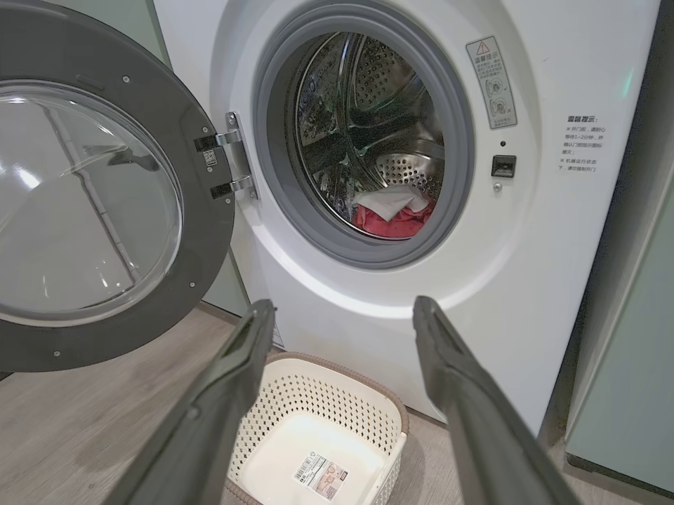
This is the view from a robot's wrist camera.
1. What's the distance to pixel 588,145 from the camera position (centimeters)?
28.2 cm
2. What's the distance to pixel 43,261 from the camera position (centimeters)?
42.3 cm
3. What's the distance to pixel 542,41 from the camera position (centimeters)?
26.5 cm
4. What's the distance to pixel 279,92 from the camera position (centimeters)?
48.6 cm
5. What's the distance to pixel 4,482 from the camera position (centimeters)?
64.0 cm
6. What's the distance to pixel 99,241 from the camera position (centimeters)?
45.8 cm
